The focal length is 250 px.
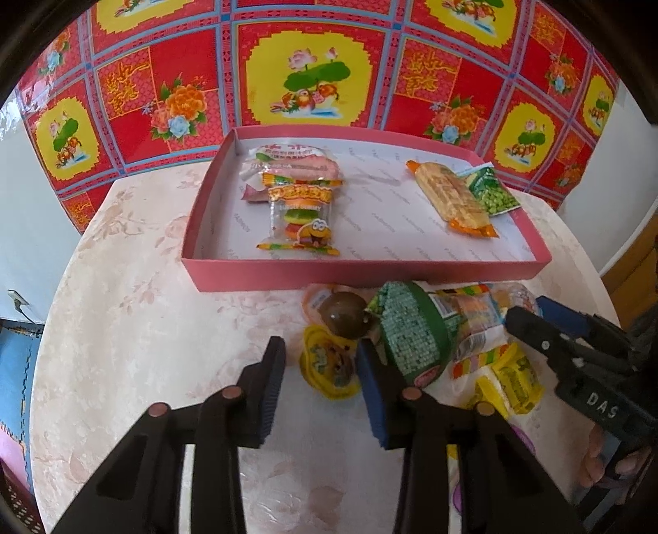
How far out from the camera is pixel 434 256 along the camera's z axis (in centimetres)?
17.4

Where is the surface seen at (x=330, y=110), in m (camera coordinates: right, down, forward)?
(0.011, -0.167, 0.206)

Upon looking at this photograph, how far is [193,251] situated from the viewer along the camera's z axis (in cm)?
13.2

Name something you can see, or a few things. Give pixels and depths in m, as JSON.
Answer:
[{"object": "pink tray", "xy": [362, 273], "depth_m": 0.136}, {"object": "green pack", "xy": [411, 332], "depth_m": 0.107}, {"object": "brown round snack", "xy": [343, 314], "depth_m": 0.126}, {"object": "burger gummy pack", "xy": [302, 217], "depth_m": 0.151}, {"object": "yellow jelly cup", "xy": [329, 363], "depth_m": 0.109}]

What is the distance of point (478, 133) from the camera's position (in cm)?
22.0

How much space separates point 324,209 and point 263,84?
0.147 metres

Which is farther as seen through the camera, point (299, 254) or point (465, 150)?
point (465, 150)

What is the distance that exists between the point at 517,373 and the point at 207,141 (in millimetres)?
329

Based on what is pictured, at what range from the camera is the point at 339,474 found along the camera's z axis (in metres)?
0.094

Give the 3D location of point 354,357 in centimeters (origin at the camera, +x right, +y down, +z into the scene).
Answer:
(1.7, 3.7, 11.5)

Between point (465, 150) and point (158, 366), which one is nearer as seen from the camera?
point (158, 366)

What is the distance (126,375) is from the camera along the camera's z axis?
107 mm

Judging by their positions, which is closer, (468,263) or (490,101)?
(468,263)

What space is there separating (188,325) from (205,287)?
0.025 metres

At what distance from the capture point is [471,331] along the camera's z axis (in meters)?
0.122

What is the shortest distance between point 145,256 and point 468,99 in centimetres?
34.5

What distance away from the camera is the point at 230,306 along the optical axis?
0.140 m

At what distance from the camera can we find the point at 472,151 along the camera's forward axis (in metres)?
0.235
